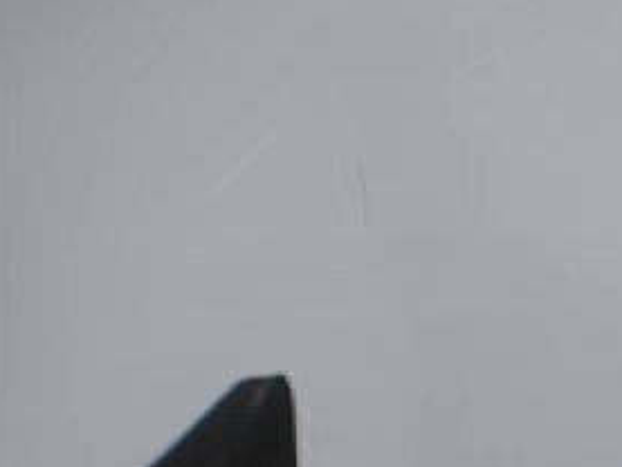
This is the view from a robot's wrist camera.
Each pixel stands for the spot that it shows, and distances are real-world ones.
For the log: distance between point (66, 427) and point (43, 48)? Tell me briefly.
The distance separating point (66, 427) and point (43, 48) is roughly 21.4 centimetres.
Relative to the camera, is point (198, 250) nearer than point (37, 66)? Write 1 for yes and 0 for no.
1
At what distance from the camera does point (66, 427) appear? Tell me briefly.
The camera sees point (66, 427) at a depth of 41.7 centimetres.
